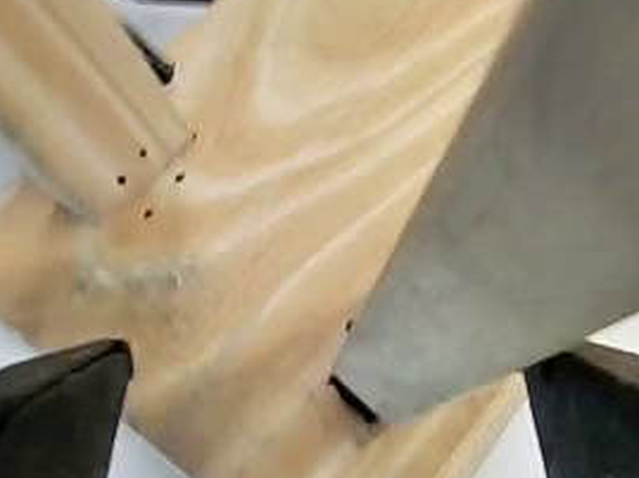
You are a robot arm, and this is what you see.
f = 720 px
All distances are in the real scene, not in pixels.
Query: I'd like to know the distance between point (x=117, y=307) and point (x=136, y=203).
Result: Approximately 2.7 centimeters.
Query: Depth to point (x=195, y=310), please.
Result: Approximately 15.7 centimeters.
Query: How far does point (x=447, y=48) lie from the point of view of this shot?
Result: Approximately 18.7 centimeters.
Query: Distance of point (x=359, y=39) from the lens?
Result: Approximately 19.3 centimeters.
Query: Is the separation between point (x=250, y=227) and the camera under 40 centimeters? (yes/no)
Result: Yes.
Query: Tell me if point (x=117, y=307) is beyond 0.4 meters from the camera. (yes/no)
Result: No.
